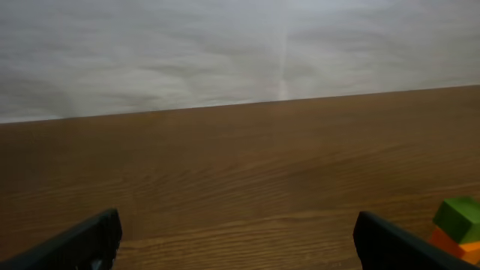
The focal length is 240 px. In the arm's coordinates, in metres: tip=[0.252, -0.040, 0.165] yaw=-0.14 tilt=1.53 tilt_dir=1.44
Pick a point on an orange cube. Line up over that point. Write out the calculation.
Orange cube: pixel (466, 251)
Where the gripper would land: below the image
Error right in the image ≈ 0.195 m
Error up in the image ≈ 0.073 m
Image right, in the arm's axes = (cos(yaw), sin(yaw)) = (cos(-0.14), sin(-0.14)) = (0.990, -0.140)
Image up, in the arm's axes = (-sin(yaw), cos(yaw)) = (0.140, 0.990)
Move = error right × image right + error up × image up = 0.195 × (0.990, -0.140) + 0.073 × (0.140, 0.990) = (0.203, 0.045) m
New position = tip + move = (0.252, -0.040) + (0.203, 0.045) = (0.455, 0.005) m
Length of the move = √(0.203² + 0.045²) = 0.208 m
Lined up before the move (within 0.02 m)? 0.208 ≥ 0.02, so no
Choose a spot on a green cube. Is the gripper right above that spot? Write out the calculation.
Green cube: pixel (457, 217)
Where the gripper would land: below the image
Error right in the image ≈ 0.191 m
Error up in the image ≈ 0.088 m
Image right, in the arm's axes = (cos(yaw), sin(yaw)) = (cos(-0.14), sin(-0.14)) = (0.990, -0.140)
Image up, in the arm's axes = (-sin(yaw), cos(yaw)) = (0.140, 0.990)
Move = error right × image right + error up × image up = 0.191 × (0.990, -0.140) + 0.088 × (0.140, 0.990) = (0.201, 0.060) m
New position = tip + move = (0.252, -0.040) + (0.201, 0.060) = (0.453, 0.020) m
Length of the move = √(0.201² + 0.060²) = 0.210 m
Lined up (within 0.02 m)? 0.210 ≥ 0.02, so no
